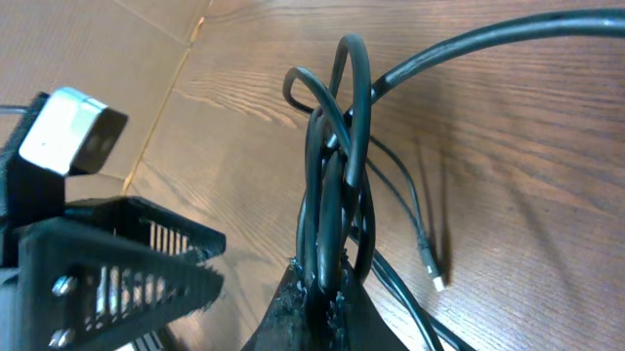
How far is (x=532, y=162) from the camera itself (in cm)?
25.9

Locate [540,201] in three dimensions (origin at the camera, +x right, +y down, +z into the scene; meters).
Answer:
(0.182, 0.022, 0.248)

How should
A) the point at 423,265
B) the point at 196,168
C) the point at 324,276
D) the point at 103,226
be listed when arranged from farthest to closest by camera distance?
the point at 196,168 → the point at 423,265 → the point at 103,226 → the point at 324,276

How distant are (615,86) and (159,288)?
33.7 cm

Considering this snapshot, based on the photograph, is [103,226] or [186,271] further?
[103,226]

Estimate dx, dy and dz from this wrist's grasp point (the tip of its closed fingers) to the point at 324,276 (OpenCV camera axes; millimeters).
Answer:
(4, -10, -17)

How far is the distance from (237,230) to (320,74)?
0.262 metres

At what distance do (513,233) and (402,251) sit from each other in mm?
95

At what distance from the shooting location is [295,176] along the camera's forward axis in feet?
1.415

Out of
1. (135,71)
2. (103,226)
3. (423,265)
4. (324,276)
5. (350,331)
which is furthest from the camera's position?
(135,71)

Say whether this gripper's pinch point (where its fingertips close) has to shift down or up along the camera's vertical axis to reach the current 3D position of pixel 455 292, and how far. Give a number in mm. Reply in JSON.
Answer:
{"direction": "down", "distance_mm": 67}

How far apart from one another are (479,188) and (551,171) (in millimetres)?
53

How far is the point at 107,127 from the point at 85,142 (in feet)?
0.064

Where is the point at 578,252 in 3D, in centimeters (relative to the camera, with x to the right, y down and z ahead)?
(19.3, 5.6, 22.5)

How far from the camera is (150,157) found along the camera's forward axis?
0.770 m

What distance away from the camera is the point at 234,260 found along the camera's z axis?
463 millimetres

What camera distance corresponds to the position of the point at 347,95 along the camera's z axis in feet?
1.381

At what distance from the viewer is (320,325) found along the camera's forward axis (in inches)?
2.39

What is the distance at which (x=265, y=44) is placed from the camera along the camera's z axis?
582mm

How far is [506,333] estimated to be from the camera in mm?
238

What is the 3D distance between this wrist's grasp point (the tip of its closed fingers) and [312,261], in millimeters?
22

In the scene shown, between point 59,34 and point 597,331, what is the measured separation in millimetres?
907

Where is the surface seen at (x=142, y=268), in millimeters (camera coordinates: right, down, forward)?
(-75, 43, 142)

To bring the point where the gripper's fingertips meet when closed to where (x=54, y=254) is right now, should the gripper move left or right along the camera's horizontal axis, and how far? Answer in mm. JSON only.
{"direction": "left", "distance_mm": 100}

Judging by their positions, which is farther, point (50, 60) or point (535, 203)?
point (50, 60)

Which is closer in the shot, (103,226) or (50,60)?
(103,226)

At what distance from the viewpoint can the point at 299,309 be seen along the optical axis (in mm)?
66
